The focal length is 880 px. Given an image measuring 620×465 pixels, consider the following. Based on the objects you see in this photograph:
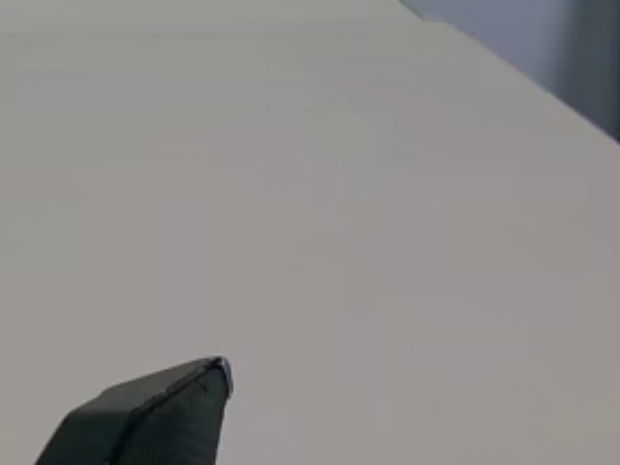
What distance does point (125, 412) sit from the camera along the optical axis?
0.08 m

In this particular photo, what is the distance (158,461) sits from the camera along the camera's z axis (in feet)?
0.27

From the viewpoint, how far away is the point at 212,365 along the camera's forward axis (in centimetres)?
10.1

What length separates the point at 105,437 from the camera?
0.08 m

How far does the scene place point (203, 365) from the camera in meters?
0.10
